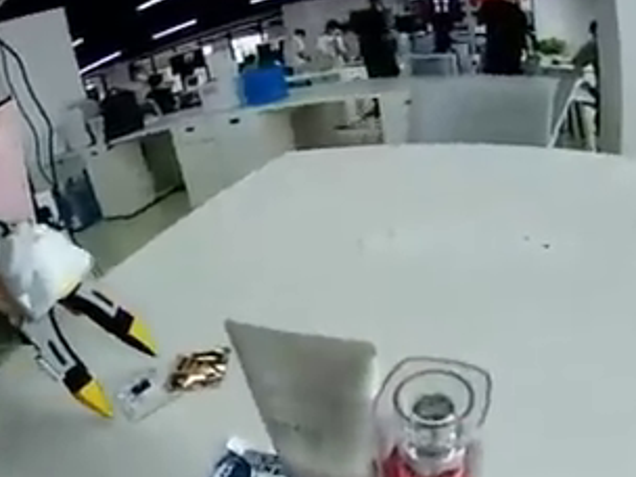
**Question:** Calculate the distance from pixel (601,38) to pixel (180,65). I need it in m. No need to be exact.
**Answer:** 4.7

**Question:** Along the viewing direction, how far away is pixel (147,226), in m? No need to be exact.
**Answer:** 3.3

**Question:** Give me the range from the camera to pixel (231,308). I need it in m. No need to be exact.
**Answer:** 0.5

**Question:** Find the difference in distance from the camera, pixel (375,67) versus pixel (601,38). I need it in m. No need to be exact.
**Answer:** 2.3

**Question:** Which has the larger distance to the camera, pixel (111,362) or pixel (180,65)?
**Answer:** pixel (180,65)

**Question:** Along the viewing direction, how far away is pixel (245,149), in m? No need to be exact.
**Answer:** 2.8

